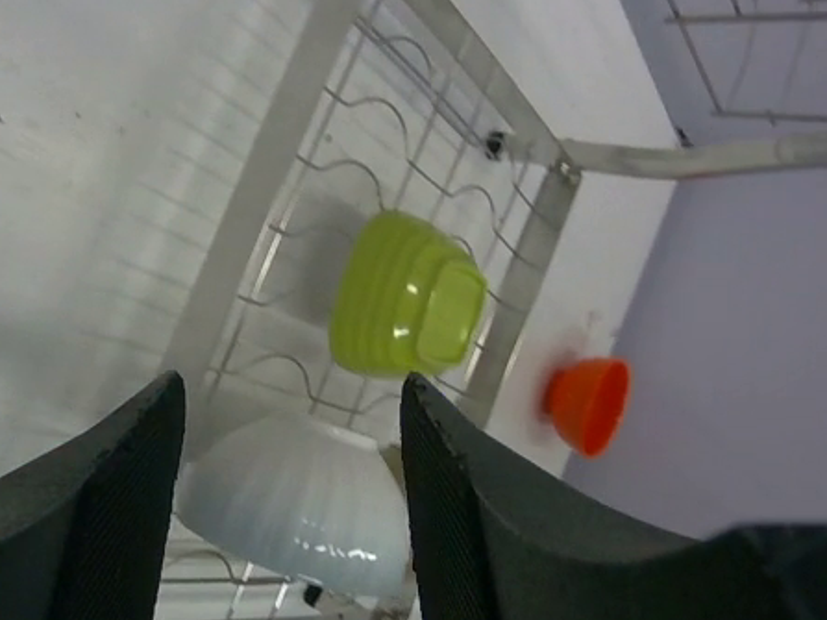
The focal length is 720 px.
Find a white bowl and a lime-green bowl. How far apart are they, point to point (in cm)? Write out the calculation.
White bowl: pixel (298, 500), depth ≈ 31.0 cm
Lime-green bowl: pixel (409, 295), depth ≈ 39.3 cm
Gap in the image plane ≈ 10.5 cm
Depth gap = 39.3 - 31.0 = 8.3 cm
Total distance = √(gap in the image plane² + depth gap²) = √(10.5² + 8.3²) = 13.4 cm
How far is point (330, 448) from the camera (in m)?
0.333
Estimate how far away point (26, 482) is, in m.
0.089
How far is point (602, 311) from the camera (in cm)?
84.0
